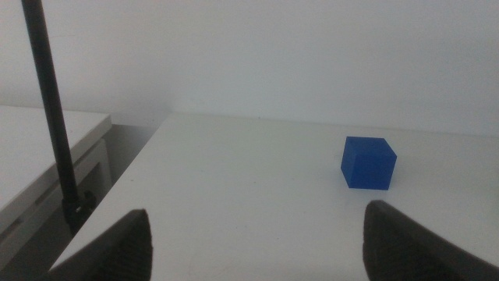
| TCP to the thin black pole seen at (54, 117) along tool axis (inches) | 13 |
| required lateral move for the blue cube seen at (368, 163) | right |
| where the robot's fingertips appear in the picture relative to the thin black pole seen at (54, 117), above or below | below |
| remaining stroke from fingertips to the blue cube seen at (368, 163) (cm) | 31 |
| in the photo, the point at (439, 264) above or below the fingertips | below |
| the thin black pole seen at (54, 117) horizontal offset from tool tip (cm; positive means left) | 25 |
